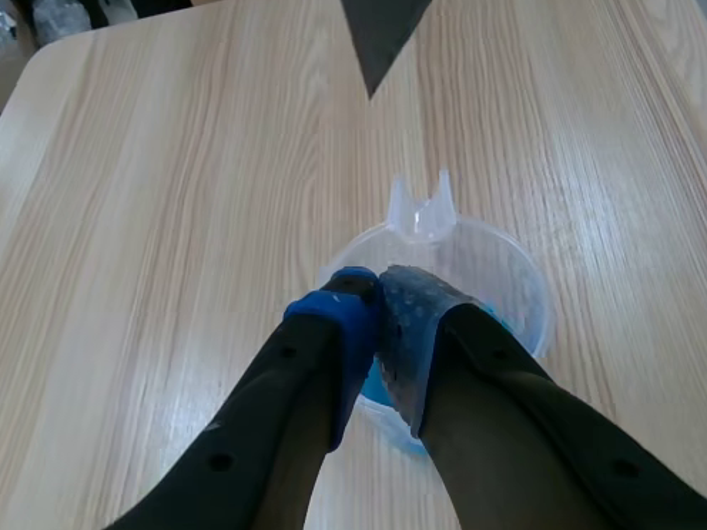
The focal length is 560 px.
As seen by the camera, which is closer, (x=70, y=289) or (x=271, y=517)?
(x=271, y=517)

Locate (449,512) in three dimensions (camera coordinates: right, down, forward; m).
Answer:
(0.045, 0.115, 0.255)

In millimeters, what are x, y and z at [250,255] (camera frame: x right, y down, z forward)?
(-69, -6, 372)

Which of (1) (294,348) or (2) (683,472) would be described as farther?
(2) (683,472)

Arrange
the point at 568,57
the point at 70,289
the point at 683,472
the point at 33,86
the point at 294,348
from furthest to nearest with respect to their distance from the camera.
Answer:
1. the point at 33,86
2. the point at 568,57
3. the point at 70,289
4. the point at 683,472
5. the point at 294,348

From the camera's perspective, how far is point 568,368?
28.6 cm

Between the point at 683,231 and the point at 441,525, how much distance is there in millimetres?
209

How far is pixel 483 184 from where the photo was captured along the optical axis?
368mm

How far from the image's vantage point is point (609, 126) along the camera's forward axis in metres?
0.38

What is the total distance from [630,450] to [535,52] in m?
0.42

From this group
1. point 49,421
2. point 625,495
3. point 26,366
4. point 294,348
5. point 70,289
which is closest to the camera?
point 625,495

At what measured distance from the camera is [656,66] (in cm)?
39.9

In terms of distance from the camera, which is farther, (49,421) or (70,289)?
(70,289)

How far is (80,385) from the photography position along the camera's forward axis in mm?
337

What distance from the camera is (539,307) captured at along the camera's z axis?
0.22 meters

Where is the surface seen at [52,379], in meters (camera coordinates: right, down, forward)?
(-0.193, 0.073, 0.344)

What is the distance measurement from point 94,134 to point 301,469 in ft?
1.59

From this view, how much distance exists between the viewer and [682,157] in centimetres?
35.0

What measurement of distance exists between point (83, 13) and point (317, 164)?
2004mm

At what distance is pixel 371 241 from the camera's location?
24.9 cm

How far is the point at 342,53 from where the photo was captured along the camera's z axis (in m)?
0.48

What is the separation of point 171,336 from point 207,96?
9.38 inches

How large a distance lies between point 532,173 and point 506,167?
1.7 cm
